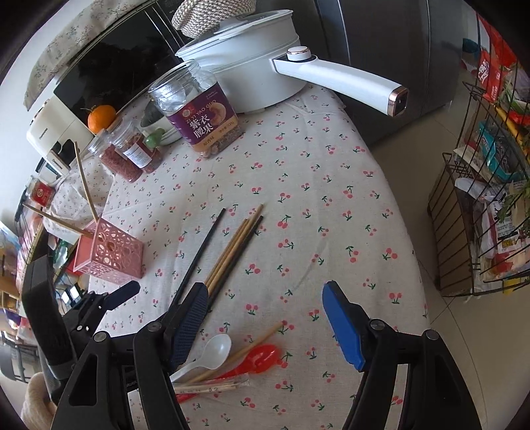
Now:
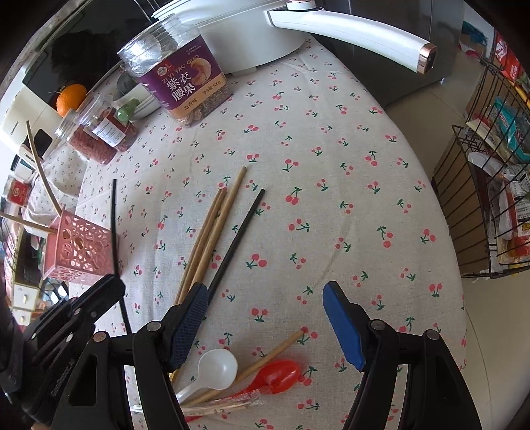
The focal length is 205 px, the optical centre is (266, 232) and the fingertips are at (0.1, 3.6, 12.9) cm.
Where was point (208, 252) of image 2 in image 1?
[216, 261]
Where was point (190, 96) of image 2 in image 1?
[208, 134]
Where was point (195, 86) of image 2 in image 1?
[213, 126]
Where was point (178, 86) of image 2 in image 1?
[199, 126]
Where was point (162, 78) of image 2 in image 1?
[186, 119]
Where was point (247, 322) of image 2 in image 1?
[242, 315]
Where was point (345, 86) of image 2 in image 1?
[336, 127]
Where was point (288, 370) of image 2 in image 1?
[268, 353]
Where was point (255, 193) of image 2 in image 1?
[255, 218]
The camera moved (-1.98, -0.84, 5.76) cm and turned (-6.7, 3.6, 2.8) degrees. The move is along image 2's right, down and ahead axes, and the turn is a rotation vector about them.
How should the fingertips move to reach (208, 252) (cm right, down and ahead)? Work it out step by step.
Match in image 1: (216, 261)
Lens distortion: small
Without the rotation = (216, 261) rotated by (6.7, -3.6, -2.8) degrees = (204, 240)
Parallax in y = 240 - 252 = -12 px
Pixels from centre = 240 - 232 = 8 px
Depth = (focal length × move down - pixels from centre × move ahead) / parallax = (205 × (-0.84) - 8 × 5.76) / (-12) = (-172.2 - 46.08) / (-12) = -218.28 / (-12) = 18.2 cm
Right of the camera ≈ -5.4 cm
Down from the camera ≈ 1.8 cm
Offset = (right, down, depth) - fingertips = (-5.4, 1.8, 18.2) - (0.1, 3.6, 12.9) = (-5.5, -1.8, 5.3) cm
Would the fingertips close on that exact spot? no
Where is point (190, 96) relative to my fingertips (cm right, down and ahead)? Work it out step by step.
Match in image 1: (208, 134)
Lens distortion: too large to triangulate
Estimated depth ≈ 20.7 cm
Right of the camera ≈ -9.8 cm
Down from the camera ≈ -17.7 cm
Offset = (right, down, depth) - fingertips = (-9.8, -17.7, 20.7) - (0.1, 3.6, 12.9) = (-9.9, -21.3, 7.8) cm
Would the fingertips close on that exact spot? no
